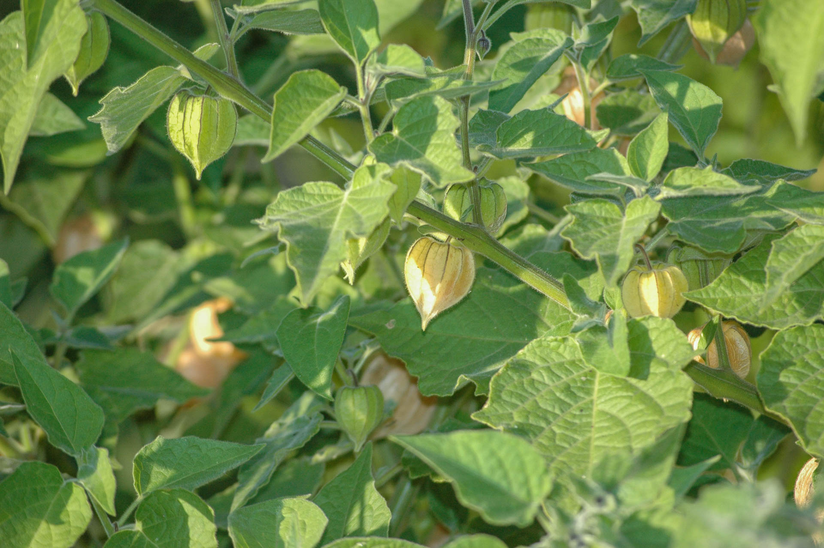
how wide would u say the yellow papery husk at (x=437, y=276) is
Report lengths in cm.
About 3.1 centimeters across.
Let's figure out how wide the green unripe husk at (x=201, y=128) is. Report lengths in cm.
Roughly 3.1 centimeters.
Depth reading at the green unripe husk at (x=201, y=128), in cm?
Around 51.8 centimeters.
